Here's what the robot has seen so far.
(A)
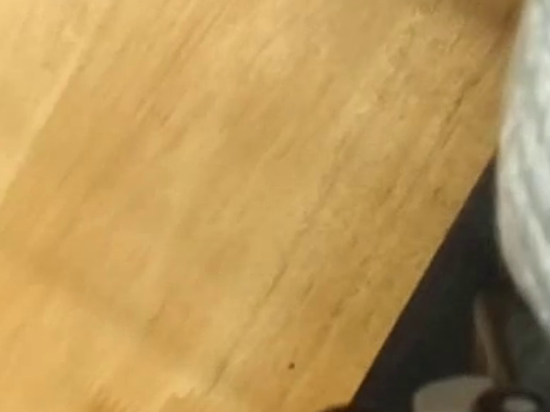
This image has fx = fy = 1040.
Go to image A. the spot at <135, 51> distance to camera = 31.8 cm
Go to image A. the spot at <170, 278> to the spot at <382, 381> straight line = 9.5 cm
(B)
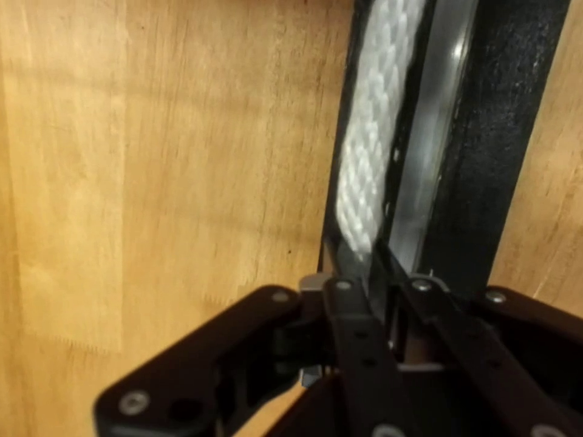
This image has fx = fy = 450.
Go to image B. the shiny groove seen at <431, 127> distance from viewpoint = 16.4 cm
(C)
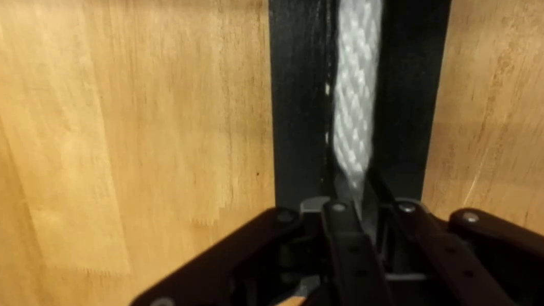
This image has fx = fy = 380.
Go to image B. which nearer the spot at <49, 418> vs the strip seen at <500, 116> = The strip seen at <500, 116>
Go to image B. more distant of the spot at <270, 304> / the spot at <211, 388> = The spot at <270, 304>
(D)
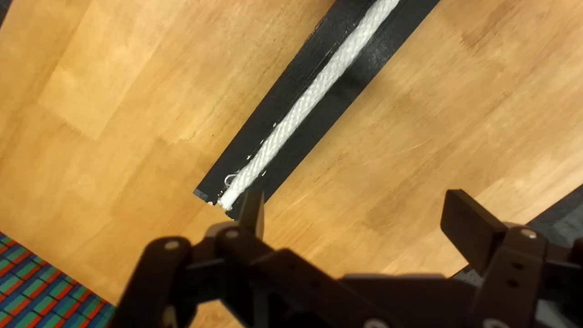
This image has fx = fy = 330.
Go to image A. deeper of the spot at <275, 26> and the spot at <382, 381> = The spot at <275, 26>
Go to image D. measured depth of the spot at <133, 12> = 34.7 cm
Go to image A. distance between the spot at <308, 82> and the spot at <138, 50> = 5.3 cm
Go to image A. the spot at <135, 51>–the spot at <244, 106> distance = 3.7 cm
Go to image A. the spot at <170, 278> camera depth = 32.3 cm
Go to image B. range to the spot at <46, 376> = 32.5 cm
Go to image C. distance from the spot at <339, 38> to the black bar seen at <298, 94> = 2.8 cm
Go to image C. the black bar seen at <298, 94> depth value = 15.8 cm
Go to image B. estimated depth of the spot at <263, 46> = 21.9 cm
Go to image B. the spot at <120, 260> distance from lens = 27.8 cm
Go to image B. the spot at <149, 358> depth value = 29.9 cm
